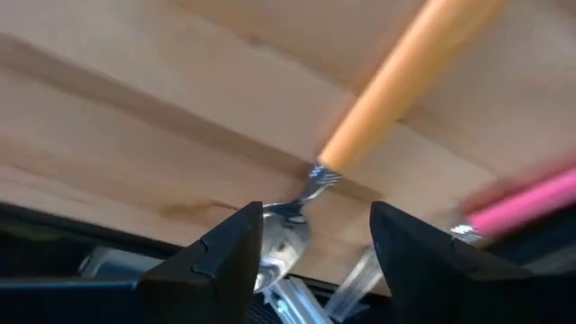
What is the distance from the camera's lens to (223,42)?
10.5 cm

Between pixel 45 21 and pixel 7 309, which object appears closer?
pixel 7 309

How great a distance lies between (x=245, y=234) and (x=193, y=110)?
2.70 inches

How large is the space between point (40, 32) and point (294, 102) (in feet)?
0.309

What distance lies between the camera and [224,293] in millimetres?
64

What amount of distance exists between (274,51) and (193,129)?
0.052 meters

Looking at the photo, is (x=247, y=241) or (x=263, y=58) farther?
(x=263, y=58)

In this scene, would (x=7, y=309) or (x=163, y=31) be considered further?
(x=163, y=31)

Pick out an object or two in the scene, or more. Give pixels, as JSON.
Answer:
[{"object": "orange-handled spoon", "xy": [361, 126]}, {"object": "pink-handled utensil", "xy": [522, 202]}]

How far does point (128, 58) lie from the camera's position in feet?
0.357

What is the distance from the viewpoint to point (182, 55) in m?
0.108

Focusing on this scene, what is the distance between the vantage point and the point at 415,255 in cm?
7.6

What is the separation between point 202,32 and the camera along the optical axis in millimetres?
102

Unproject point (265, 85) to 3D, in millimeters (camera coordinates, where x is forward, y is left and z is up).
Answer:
(117, 11, 31)

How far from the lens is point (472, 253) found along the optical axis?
6.7 cm

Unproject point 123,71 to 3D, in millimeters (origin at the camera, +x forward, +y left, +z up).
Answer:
(112, 65, 35)

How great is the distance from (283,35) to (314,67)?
1.7cm

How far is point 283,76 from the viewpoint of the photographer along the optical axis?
114mm
